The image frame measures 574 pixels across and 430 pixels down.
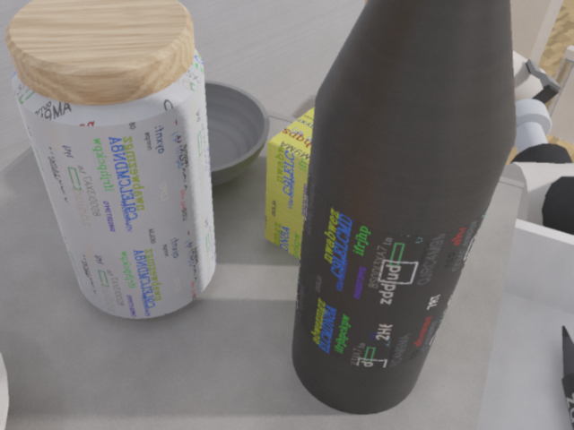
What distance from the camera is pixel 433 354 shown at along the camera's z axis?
10.88 inches

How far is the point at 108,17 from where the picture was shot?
207 millimetres

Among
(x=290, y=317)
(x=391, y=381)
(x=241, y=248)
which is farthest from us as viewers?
(x=241, y=248)

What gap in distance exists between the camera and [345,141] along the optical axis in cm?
16.1

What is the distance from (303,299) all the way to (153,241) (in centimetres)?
6.7

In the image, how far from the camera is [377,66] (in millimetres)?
149

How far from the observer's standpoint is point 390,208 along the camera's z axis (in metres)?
0.165

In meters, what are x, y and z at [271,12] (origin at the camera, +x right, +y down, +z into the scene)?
(-0.023, -0.302, 0.872)

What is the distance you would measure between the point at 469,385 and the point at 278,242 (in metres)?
0.119

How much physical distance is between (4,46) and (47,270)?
42.0 cm

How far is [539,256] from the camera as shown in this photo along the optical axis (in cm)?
37.5

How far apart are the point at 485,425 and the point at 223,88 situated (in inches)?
10.10

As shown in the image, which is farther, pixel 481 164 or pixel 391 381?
pixel 391 381

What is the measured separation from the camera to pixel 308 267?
0.694ft

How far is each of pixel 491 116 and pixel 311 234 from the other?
0.237 feet

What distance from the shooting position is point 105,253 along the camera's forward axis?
0.243 m

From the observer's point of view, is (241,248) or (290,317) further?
(241,248)

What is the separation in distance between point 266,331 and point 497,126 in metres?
0.162

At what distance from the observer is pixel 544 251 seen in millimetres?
371

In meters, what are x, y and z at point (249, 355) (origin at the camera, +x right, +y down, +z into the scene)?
(-0.017, 0.065, 0.272)

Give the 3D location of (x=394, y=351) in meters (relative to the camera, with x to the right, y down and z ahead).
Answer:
(0.040, 0.051, 0.218)

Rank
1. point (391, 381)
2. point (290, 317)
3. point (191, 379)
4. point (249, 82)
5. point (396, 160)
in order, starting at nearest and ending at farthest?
point (396, 160)
point (391, 381)
point (191, 379)
point (290, 317)
point (249, 82)

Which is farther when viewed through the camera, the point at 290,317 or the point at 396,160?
the point at 290,317
